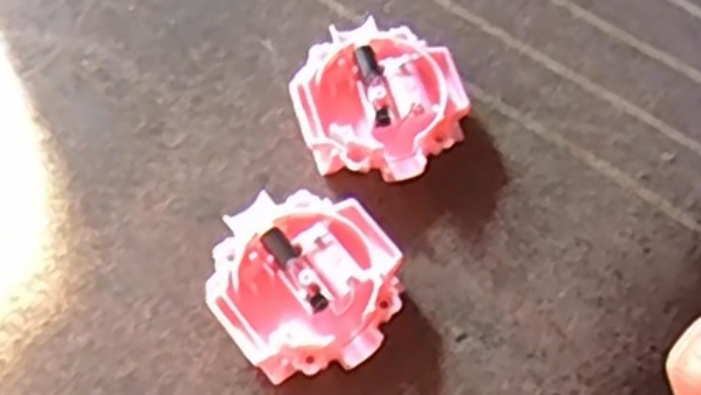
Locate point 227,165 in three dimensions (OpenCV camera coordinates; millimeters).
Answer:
(-39, -10, 295)

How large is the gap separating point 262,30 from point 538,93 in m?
0.095

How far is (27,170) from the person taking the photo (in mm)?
289

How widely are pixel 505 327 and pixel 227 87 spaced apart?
118 millimetres

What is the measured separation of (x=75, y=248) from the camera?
0.917ft

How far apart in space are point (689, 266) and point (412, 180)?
0.294 feet

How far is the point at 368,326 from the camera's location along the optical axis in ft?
0.865

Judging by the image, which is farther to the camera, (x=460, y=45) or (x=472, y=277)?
(x=460, y=45)

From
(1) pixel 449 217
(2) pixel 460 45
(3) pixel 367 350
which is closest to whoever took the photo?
(3) pixel 367 350

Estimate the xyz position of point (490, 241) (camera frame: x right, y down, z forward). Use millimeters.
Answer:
(43, 14, 287)

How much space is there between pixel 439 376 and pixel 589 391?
0.043 m

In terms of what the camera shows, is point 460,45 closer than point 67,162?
No

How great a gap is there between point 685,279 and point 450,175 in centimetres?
7.9

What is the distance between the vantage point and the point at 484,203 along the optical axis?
0.960 ft

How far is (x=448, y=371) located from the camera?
269 millimetres

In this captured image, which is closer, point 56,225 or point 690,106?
point 56,225

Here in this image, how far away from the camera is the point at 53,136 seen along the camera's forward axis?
29.5 cm

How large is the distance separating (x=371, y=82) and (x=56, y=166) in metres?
0.101

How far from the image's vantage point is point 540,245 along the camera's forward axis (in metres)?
0.287

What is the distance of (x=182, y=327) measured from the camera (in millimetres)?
272

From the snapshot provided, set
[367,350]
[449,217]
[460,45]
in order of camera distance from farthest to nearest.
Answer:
[460,45]
[449,217]
[367,350]

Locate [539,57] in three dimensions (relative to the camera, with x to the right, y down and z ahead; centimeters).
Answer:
(6.4, -4.7, 31.9)

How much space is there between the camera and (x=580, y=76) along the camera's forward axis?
315mm
